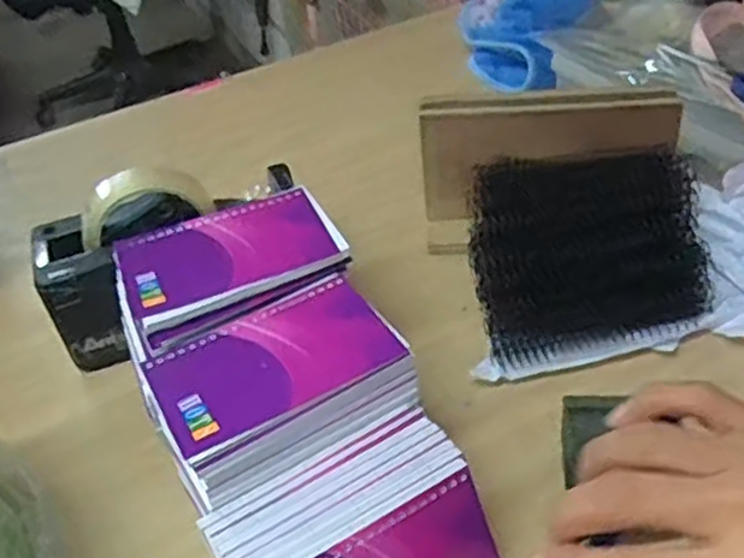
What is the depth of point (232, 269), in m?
0.501
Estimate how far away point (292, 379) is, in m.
0.427
